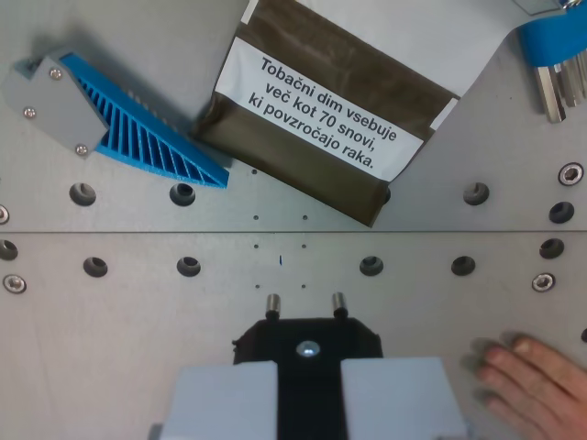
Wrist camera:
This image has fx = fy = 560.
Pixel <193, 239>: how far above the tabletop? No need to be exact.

About 0.00 meters

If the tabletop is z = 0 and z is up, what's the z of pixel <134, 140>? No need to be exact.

About 0.03 meters

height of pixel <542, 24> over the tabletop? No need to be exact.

About 0.02 meters

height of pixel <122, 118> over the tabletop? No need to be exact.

About 0.03 meters

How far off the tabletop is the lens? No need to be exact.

About 0.37 meters

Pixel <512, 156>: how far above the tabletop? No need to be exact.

About 0.00 meters

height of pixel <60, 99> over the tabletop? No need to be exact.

About 0.04 meters

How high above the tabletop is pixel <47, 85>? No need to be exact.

About 0.04 meters

